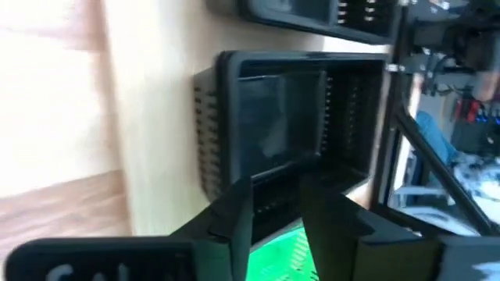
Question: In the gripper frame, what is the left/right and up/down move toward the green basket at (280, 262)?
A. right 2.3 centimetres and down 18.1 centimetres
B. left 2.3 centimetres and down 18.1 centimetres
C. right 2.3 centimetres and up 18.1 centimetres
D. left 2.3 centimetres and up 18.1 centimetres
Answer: A

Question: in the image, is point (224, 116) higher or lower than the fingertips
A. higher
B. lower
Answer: A

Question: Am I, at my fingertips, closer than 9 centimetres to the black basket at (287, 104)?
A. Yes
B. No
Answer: B

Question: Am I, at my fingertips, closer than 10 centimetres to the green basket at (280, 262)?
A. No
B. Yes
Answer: A

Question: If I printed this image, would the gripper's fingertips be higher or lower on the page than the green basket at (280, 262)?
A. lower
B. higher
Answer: B

